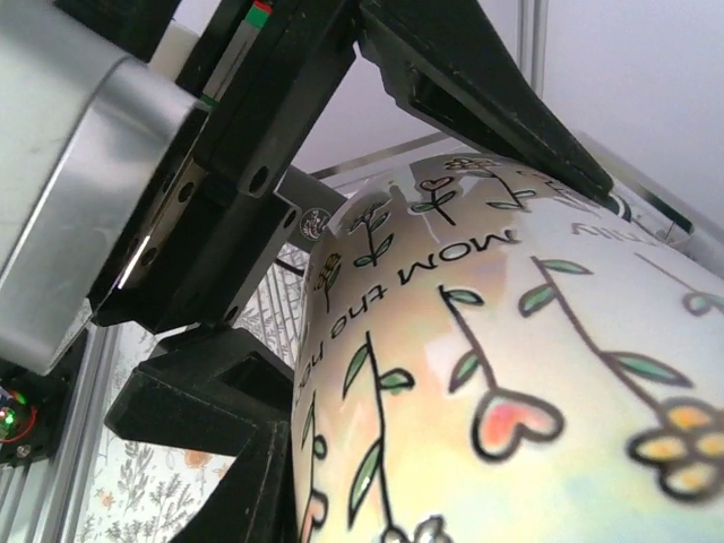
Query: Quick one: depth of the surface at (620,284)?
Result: It's roughly 81 millimeters from the lens.
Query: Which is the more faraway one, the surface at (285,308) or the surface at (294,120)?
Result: The surface at (285,308) sits farther back.
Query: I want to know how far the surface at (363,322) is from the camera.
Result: It's 94 millimeters away.
